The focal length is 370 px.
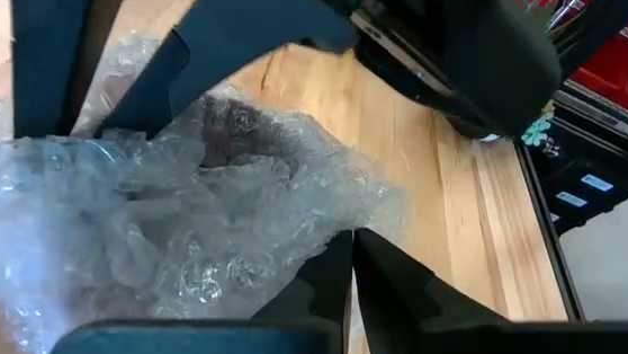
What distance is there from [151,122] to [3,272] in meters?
0.053

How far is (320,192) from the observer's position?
5.30 inches

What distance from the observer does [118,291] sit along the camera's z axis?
103 mm

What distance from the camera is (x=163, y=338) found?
0.114 ft

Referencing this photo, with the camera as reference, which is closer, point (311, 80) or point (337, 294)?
point (337, 294)

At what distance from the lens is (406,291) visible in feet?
0.218

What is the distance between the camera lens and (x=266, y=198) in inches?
4.98

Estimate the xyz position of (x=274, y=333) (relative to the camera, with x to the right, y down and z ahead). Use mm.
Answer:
(-4, 15, 34)

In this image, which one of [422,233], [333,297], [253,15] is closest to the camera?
[333,297]

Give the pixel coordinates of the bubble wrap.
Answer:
[306,238]

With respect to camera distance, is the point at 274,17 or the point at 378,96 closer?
the point at 274,17

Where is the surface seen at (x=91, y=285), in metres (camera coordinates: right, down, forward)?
(-0.062, 0.030, 0.101)

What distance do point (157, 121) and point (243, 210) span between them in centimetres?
3.9

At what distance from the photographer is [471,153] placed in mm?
375

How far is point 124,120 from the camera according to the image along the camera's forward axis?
4.12 inches

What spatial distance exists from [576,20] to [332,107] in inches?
10.90

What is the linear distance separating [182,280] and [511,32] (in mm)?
110

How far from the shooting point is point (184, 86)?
0.102m
